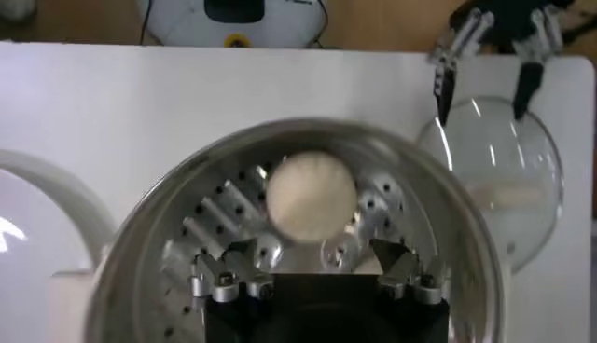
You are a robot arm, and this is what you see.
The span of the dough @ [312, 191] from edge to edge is 3 inches.
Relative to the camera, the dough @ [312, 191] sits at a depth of 9 inches.
